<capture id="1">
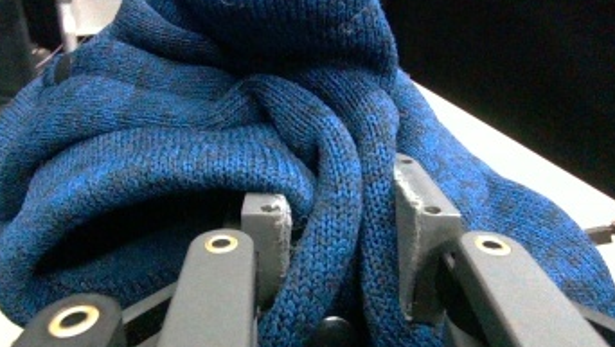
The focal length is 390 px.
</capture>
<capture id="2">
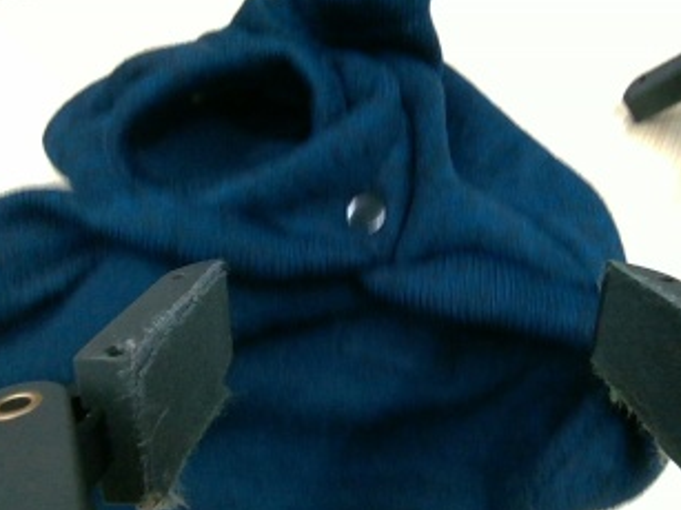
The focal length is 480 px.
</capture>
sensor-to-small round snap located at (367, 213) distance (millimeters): 143
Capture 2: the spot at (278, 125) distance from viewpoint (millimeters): 174
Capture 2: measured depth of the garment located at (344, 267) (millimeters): 137
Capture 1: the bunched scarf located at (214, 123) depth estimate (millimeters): 93
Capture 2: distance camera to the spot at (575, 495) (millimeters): 130
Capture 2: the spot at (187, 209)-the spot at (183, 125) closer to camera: spot at (187, 209)
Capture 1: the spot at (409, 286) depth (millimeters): 80
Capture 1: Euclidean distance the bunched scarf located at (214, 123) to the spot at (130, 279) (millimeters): 42
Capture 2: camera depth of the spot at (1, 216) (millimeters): 155
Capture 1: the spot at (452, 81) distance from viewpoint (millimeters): 1514
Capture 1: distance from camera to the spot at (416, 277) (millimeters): 79
